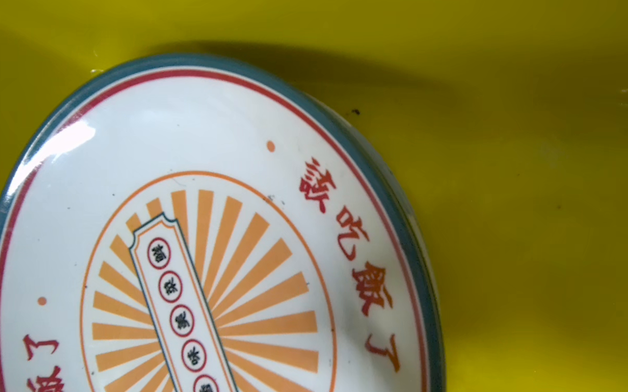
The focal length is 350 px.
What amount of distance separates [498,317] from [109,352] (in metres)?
0.164

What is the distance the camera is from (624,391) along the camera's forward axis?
99 millimetres

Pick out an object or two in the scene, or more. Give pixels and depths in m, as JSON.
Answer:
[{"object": "sunburst plate", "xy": [202, 306], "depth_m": 0.142}]

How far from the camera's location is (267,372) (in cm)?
12.8

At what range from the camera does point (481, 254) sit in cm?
12.0

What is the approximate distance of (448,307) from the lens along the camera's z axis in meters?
0.124

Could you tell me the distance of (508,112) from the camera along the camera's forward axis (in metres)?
0.120

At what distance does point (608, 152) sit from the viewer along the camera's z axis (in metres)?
0.107

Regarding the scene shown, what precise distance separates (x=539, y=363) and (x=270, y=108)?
12.3 cm

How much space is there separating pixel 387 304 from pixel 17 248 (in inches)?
6.53

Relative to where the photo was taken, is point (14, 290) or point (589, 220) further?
point (14, 290)

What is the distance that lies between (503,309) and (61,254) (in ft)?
0.612

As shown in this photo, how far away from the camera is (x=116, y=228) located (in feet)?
0.527

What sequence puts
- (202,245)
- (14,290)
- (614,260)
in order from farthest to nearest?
(14,290) → (202,245) → (614,260)

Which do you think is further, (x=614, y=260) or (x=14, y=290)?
(x=14, y=290)

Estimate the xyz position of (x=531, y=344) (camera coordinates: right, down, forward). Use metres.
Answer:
(0.076, 0.049, 0.111)

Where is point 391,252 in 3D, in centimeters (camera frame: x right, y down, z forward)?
(2.3, 1.6, 10.0)

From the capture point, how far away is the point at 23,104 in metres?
0.181
